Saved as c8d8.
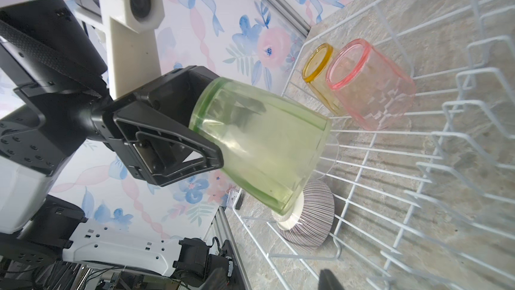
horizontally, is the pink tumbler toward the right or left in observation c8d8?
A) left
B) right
B
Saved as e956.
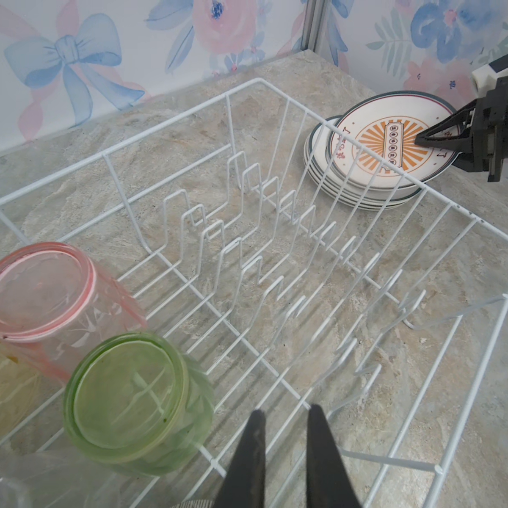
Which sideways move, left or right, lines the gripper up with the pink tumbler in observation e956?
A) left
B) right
A
